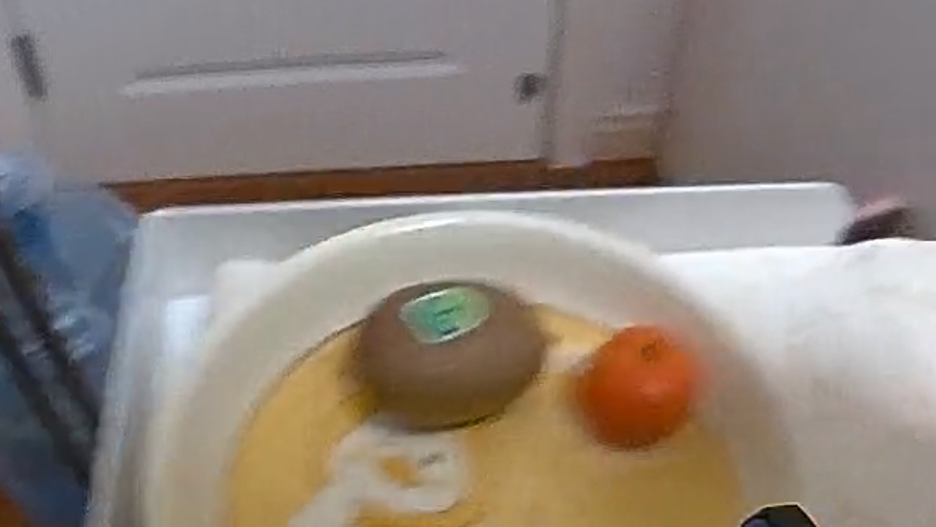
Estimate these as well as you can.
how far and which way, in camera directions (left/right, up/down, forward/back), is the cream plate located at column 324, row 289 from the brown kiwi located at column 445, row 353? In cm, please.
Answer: 3.7 left; 1.7 up; 3.9 forward
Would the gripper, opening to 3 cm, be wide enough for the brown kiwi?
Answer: no
